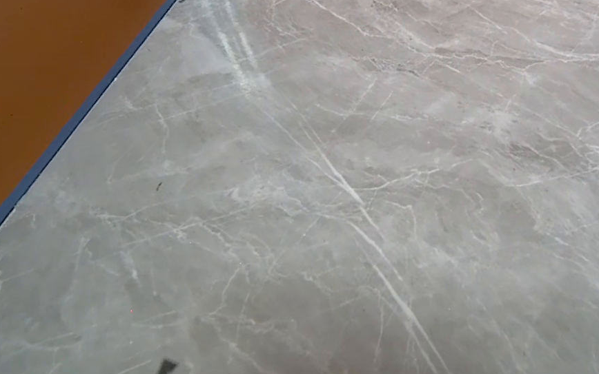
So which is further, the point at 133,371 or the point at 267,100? the point at 267,100
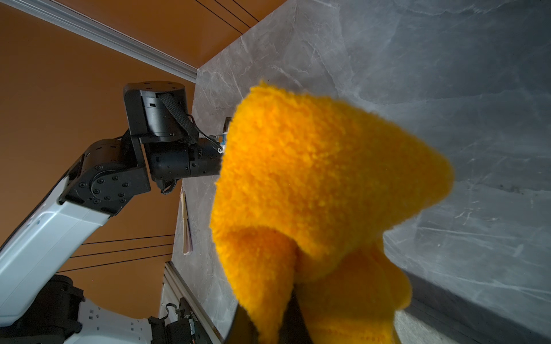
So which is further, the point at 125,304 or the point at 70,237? the point at 125,304
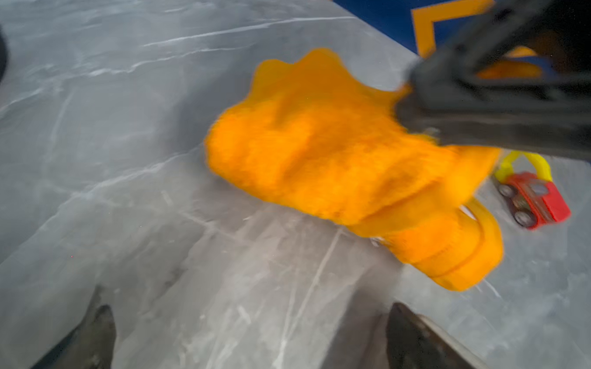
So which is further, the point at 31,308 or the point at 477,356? the point at 477,356
